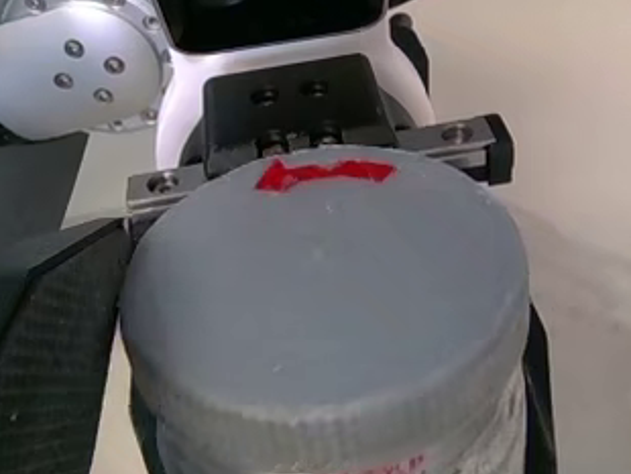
What's the distance from my viewpoint to the red strip @ column 281, row 178, in inches? Round it.
I'd say 4 inches.
What's the actual width across the lid @ column 326, row 304, in inches? Round it.
Something like 2 inches.
